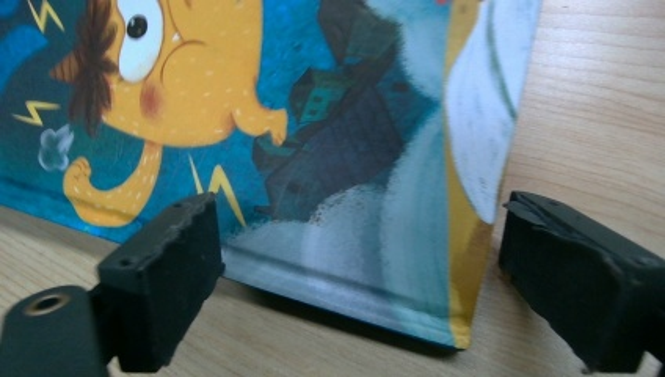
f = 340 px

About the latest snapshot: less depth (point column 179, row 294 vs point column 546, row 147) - Point column 179, row 294.
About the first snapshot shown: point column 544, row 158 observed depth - 11.8 cm.
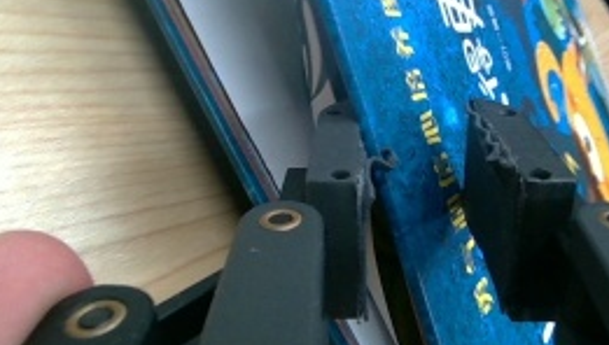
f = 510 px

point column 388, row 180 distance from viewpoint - 9.7 cm.
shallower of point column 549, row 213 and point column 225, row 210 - Point column 549, row 213.
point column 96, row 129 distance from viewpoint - 11.5 cm.
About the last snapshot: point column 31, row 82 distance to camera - 11.0 cm.
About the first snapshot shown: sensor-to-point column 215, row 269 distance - 8.3 cm.
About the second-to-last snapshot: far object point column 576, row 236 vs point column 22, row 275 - Point column 22, row 275.
